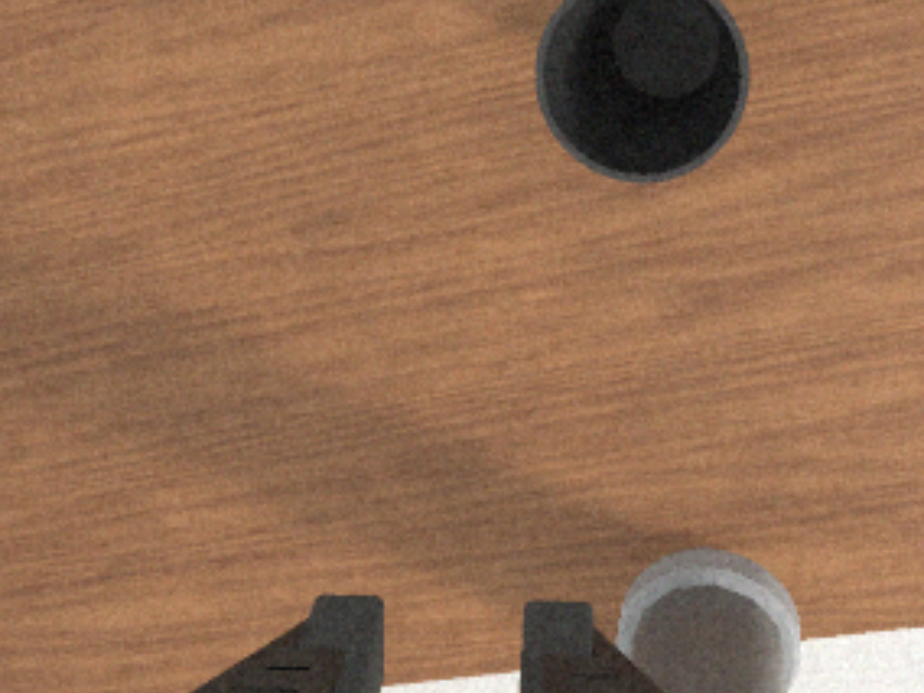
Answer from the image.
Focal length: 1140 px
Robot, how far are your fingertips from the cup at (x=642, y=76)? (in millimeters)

384 mm

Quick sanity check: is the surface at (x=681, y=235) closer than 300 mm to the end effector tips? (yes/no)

No

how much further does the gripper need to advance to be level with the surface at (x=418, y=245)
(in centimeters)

40.5 cm

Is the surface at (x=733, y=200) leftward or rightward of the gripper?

Right

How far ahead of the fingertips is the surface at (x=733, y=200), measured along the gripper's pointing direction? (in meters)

0.379 m

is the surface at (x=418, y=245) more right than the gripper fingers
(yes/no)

No

